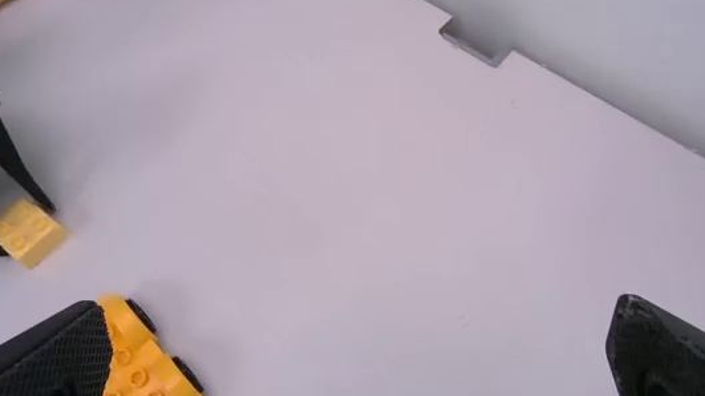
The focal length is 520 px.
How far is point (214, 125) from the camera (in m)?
0.420
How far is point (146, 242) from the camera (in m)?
0.362
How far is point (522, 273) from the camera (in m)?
0.362
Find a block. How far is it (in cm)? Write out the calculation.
Position in the image: (25, 230)
Endpoints: (7, 211), (48, 253)
Apparent size = √((48 − 7)² + (253 − 211)²) = 59 px
Physical size ≈ 3.9 cm
Distance from the camera = focal length × physical size ÷ apparent size = 520 × 3.9 ÷ 59 = 34.4 cm
